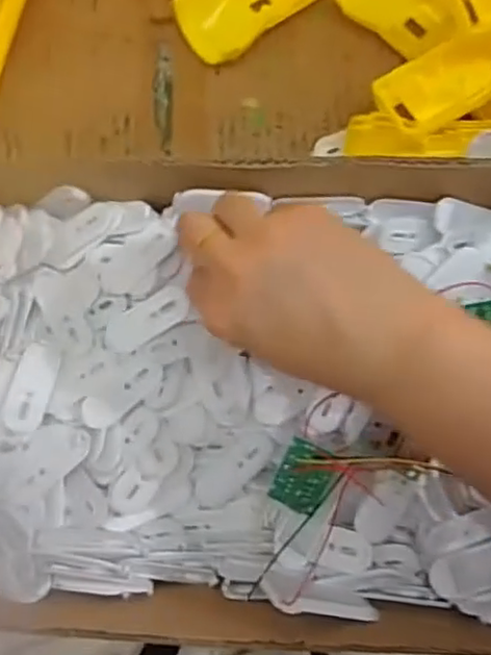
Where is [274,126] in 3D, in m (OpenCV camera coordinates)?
(0.018, -0.128, 0.431)

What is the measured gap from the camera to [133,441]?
356mm

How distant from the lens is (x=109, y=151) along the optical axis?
423 mm

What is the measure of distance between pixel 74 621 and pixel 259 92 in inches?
12.88

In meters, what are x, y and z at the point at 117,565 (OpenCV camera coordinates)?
(-0.067, 0.124, 0.346)

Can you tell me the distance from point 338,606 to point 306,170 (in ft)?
0.706

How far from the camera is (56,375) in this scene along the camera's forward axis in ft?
1.171

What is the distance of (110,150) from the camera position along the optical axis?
42.4cm

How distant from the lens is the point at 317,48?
0.437 m

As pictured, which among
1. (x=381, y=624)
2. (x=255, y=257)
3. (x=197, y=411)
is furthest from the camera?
(x=197, y=411)

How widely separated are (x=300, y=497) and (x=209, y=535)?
5.4cm

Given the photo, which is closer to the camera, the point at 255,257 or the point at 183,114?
the point at 255,257

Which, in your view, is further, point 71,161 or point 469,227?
point 71,161

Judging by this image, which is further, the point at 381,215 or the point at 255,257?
the point at 381,215

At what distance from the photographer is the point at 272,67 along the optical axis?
436 mm

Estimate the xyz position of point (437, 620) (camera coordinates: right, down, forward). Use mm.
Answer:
(94, 143, 328)

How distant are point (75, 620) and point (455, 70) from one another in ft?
1.145

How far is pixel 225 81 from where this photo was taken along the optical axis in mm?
434

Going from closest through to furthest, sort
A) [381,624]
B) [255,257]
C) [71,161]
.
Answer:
[255,257] < [381,624] < [71,161]

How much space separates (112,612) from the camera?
32.7 cm

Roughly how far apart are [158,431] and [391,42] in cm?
27.9

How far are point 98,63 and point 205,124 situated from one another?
84 mm

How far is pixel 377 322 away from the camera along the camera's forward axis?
0.263 meters
